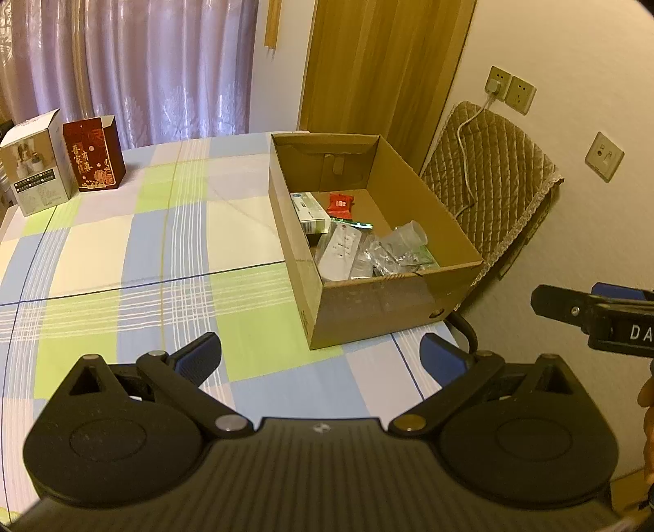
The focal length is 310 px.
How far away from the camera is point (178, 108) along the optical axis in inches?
51.21

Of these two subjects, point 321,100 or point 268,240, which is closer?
point 268,240

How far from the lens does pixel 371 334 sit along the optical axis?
15.24 inches

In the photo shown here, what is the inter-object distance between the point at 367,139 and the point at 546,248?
21.98 inches

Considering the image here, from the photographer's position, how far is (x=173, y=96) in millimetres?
1244

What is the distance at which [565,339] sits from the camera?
2.019 feet

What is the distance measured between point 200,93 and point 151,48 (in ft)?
1.20

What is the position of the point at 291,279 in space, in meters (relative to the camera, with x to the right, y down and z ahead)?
(-0.045, 0.025, 0.436)

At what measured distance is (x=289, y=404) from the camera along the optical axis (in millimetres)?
321

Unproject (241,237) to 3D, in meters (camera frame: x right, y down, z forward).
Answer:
(-0.133, -0.039, 0.487)

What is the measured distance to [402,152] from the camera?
0.99m

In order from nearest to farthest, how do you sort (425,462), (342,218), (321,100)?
1. (425,462)
2. (342,218)
3. (321,100)

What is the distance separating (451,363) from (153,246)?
479 millimetres

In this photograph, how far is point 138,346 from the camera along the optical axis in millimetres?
332

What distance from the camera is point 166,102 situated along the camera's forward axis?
1251 mm

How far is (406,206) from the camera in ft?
1.62

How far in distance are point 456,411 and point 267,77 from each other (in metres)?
1.24

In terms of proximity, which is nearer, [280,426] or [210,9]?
[280,426]

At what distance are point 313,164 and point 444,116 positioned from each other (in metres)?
0.64

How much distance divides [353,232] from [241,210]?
21.5cm

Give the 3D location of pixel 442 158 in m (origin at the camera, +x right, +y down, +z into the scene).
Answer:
(0.373, -0.323, 0.869)

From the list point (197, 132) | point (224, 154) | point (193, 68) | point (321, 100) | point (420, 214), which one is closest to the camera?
point (420, 214)
